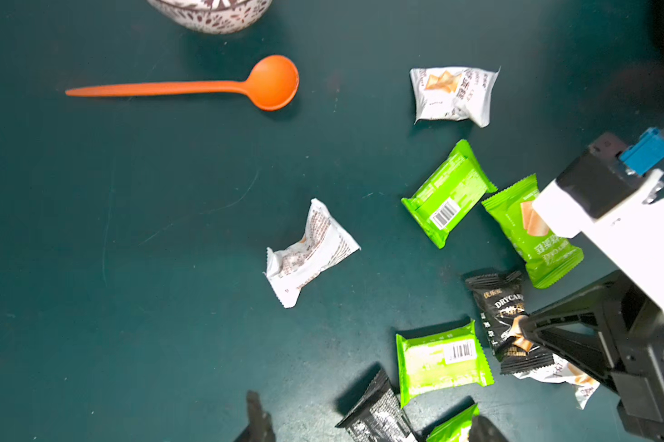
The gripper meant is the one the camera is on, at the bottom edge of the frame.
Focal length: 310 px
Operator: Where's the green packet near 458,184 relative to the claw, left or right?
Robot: Right
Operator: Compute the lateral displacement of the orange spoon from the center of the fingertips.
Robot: Left 3.3 inches
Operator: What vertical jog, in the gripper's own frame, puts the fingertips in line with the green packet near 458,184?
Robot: Up 0.9 inches
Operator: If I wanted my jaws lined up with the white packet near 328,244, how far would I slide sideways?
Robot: Left 1.3 inches
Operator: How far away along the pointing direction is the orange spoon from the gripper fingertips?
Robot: Approx. 8.6 inches
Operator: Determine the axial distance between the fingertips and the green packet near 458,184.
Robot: Approx. 7.9 inches
